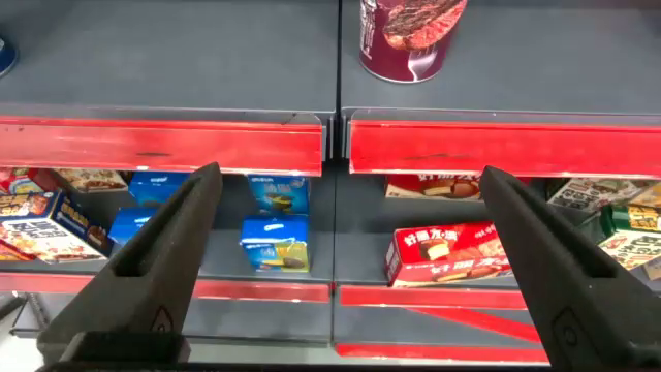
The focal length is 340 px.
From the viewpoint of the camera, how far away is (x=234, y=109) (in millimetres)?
245

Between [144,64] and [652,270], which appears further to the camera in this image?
[652,270]

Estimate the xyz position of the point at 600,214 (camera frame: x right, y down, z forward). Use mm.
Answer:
(406, 43, 499)

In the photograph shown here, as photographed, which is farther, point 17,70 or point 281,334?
point 281,334

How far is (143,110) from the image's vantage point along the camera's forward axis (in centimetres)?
24.7

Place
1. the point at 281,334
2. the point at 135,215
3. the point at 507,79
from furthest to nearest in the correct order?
the point at 281,334, the point at 135,215, the point at 507,79

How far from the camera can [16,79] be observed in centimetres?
26.6

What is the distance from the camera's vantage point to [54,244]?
0.52 metres

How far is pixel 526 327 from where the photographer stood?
0.84 metres

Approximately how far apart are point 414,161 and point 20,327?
3.854 feet

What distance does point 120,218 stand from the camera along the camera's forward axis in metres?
0.48

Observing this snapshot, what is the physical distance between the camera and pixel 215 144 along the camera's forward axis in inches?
9.73

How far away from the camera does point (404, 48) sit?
0.765 ft

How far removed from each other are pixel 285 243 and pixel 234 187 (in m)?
0.23

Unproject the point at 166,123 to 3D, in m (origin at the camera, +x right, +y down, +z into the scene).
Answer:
(-0.115, -0.044, 0.241)

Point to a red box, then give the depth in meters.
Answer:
[449,253], 0.497 meters

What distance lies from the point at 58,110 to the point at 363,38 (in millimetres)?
232

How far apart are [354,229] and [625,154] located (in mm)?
432
